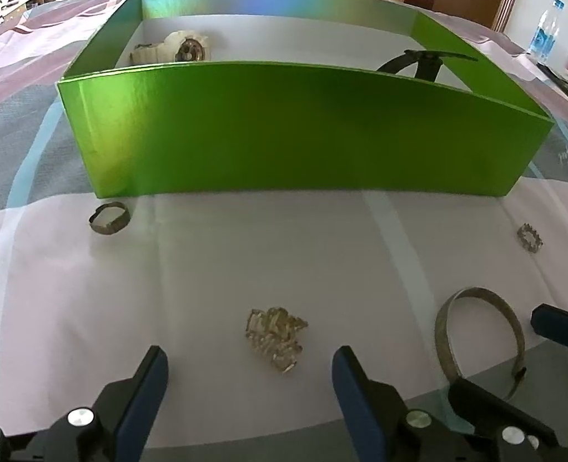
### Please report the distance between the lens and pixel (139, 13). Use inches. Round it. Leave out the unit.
9

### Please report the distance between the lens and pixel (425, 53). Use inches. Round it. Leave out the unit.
7

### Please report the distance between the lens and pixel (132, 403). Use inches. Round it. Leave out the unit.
3

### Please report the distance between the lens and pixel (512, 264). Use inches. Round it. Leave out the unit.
7

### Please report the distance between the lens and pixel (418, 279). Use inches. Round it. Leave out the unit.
6

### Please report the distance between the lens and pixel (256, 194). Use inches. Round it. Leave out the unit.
7

